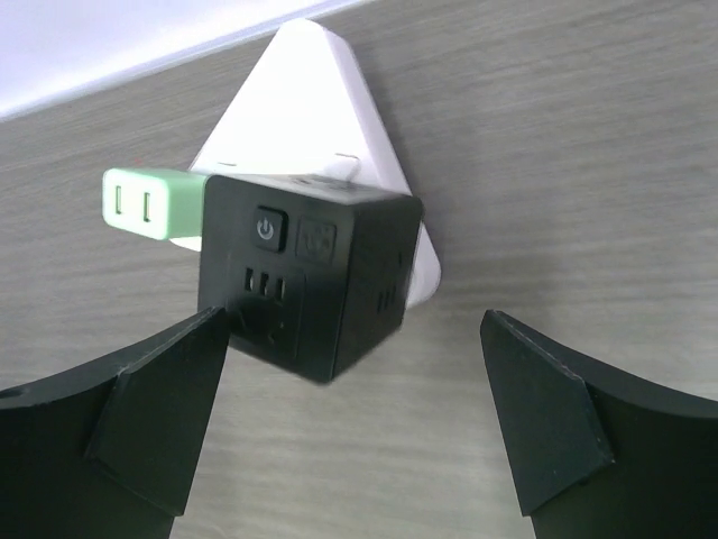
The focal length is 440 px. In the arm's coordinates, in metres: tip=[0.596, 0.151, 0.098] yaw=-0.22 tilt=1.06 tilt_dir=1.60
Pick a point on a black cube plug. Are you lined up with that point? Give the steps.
Black cube plug: pixel (307, 255)
Where the gripper would land if lowered straight down: (352, 322)
Offset right in the image ≈ -0.002 m
Offset up in the image ≈ 0.019 m
Image right, in the arm's axes = (cos(yaw), sin(yaw)) = (cos(-0.22), sin(-0.22)) = (0.976, -0.218)
Image up, in the arm's axes = (-sin(yaw), cos(yaw)) = (0.218, 0.976)
Move = offset right × image right + offset up × image up = -0.002 × (0.976, -0.218) + 0.019 × (0.218, 0.976) = (0.002, 0.019) m
New position = tip + move = (0.596, 0.151) + (0.002, 0.019) = (0.598, 0.170) m
Distance to move = √(0.002² + 0.019²) = 0.019 m
Lined up (within 0.02 m)? 0.019 < 0.02, so yes
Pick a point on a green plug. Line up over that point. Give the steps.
Green plug: pixel (150, 202)
Where the gripper would land if lowered straight down: (352, 322)
Offset right in the image ≈ -0.085 m
Offset up in the image ≈ 0.048 m
Image right, in the arm's axes = (cos(yaw), sin(yaw)) = (cos(-0.22), sin(-0.22)) = (0.976, -0.218)
Image up, in the arm's axes = (-sin(yaw), cos(yaw)) = (0.218, 0.976)
Move = offset right × image right + offset up × image up = -0.085 × (0.976, -0.218) + 0.048 × (0.218, 0.976) = (-0.072, 0.065) m
New position = tip + move = (0.596, 0.151) + (-0.072, 0.065) = (0.524, 0.216) m
Distance to move = √((-0.072)² + 0.065²) = 0.097 m
Already lined up (within 0.02 m)? 0.097 ≥ 0.02, so no
